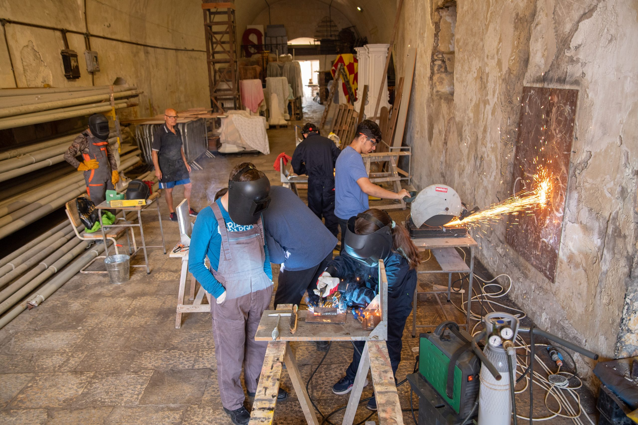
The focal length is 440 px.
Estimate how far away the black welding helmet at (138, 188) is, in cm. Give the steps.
Endpoints: (125, 193), (150, 193)
True size ≈ 30.7 cm
Size in the image = 150 - 125 = 25 px
Distance from the camera = focal length × true size / size in the image = 440 × 30.7 / 25 = 540.3 cm
